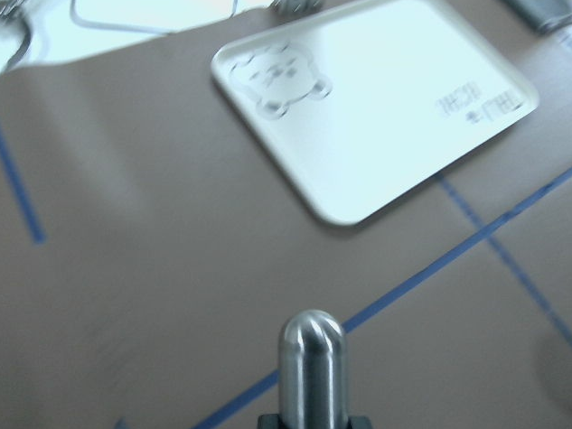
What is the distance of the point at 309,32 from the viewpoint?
60.8cm

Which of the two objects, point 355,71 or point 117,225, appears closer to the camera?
point 117,225

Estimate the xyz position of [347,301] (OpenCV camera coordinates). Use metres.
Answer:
(0.064, 0.091, 0.438)

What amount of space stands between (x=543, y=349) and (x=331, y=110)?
37.8 cm

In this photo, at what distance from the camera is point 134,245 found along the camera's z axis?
0.416m

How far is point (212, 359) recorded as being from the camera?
1.242ft

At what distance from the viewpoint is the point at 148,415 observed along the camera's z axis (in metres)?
0.344

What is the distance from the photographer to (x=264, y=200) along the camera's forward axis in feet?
1.571

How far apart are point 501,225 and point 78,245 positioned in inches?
19.59

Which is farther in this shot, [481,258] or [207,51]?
[207,51]

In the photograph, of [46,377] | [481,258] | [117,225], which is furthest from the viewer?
[481,258]

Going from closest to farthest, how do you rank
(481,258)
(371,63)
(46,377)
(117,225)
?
(46,377) → (117,225) → (481,258) → (371,63)

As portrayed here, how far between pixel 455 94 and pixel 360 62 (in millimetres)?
148

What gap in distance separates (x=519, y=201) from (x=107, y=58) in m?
0.574

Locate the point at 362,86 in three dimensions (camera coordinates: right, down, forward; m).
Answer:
(0.108, -0.180, 0.590)

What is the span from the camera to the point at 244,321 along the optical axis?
403 millimetres

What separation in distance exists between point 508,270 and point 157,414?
41.9 cm

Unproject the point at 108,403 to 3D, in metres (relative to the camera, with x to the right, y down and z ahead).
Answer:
(-0.145, 0.154, 0.342)

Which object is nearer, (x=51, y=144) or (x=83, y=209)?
(x=83, y=209)

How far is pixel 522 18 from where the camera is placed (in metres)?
0.706

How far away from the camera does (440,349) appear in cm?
43.3

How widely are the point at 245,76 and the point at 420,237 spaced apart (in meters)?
0.306

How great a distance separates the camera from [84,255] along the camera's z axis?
399 millimetres
